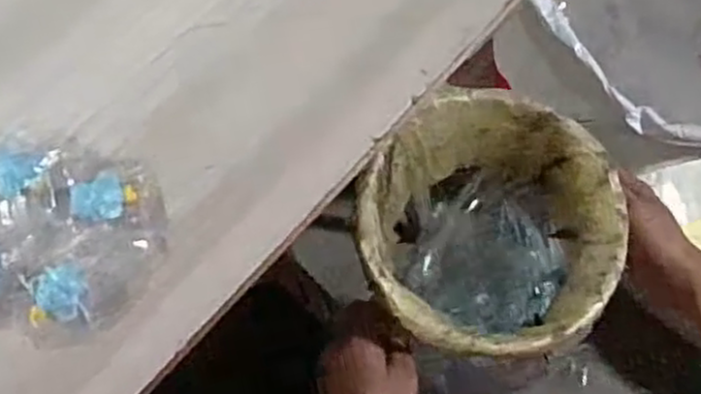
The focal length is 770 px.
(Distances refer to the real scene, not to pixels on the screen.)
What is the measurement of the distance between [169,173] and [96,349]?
0.114m

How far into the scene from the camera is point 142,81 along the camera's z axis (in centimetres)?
52.6

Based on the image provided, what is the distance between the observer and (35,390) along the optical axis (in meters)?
0.484

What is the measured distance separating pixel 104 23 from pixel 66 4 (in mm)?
31

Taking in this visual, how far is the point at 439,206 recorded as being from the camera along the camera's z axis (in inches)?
24.11

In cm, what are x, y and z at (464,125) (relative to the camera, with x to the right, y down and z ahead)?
(8.3, -5.2, 54.7)

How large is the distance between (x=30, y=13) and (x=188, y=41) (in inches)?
4.54

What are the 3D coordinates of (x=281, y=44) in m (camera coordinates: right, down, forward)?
(-0.047, -0.107, 0.541)

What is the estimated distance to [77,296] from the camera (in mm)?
470

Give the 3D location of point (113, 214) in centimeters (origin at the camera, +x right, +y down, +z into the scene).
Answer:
(-14.1, 1.0, 48.2)

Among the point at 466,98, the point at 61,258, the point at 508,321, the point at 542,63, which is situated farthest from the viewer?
the point at 542,63

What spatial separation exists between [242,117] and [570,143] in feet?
0.742

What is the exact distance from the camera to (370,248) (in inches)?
19.31

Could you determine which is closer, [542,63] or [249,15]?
[249,15]

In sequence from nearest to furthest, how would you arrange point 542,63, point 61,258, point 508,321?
point 61,258
point 508,321
point 542,63

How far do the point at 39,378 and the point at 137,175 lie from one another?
0.132m

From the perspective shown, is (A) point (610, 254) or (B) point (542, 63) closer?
(A) point (610, 254)

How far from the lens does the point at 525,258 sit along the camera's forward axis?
2.005 feet

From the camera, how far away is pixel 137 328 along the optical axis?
0.484 m

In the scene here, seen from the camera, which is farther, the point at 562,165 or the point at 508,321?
the point at 508,321

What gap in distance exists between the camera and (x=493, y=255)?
0.614 meters

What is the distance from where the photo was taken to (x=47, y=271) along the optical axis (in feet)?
1.544

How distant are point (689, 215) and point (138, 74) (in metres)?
0.793
